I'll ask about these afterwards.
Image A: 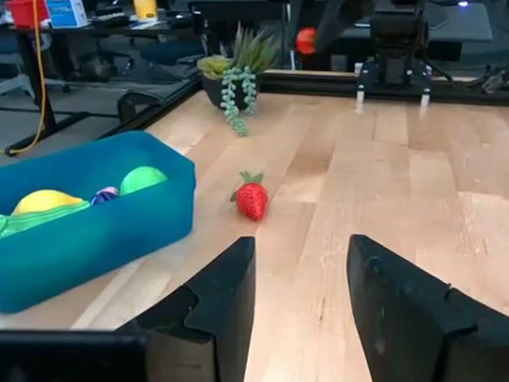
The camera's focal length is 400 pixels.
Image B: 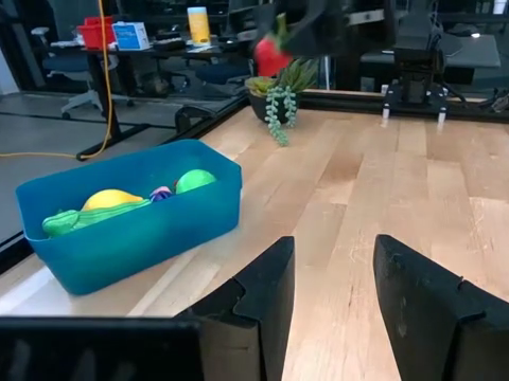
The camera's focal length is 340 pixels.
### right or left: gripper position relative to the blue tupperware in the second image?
right

